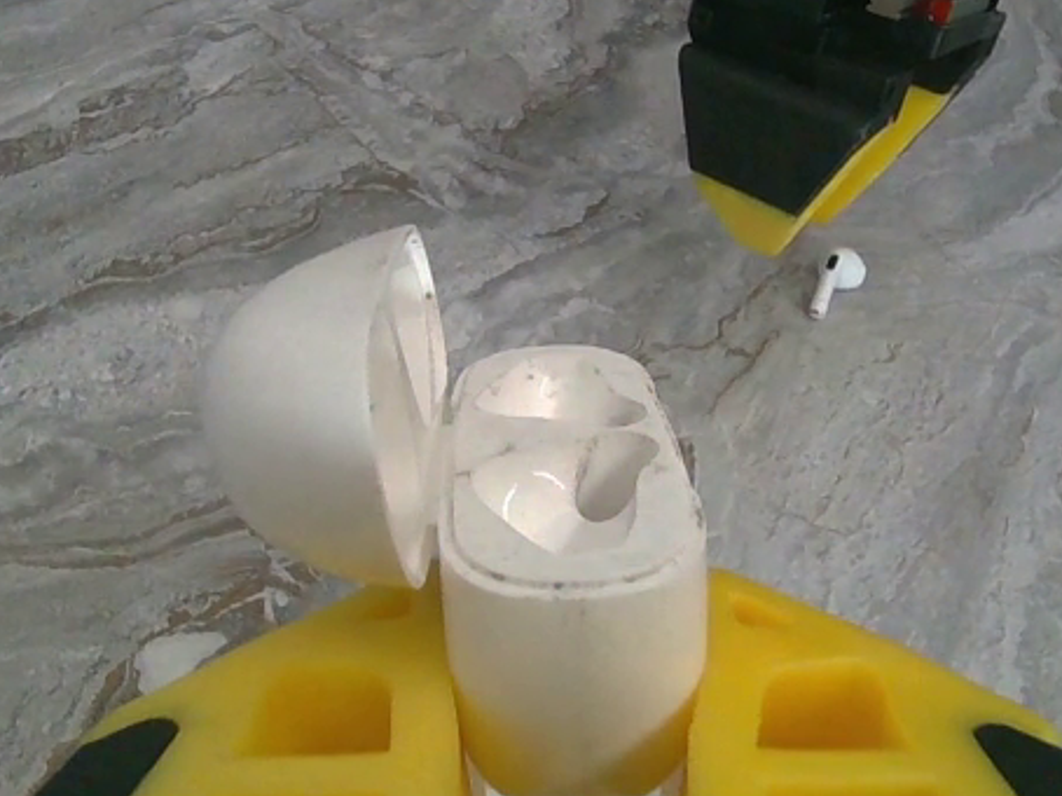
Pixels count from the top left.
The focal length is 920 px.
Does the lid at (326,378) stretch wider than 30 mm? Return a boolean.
False
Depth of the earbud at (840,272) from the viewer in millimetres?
It's about 329 mm away.
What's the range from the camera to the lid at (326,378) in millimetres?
The depth is 65 mm.
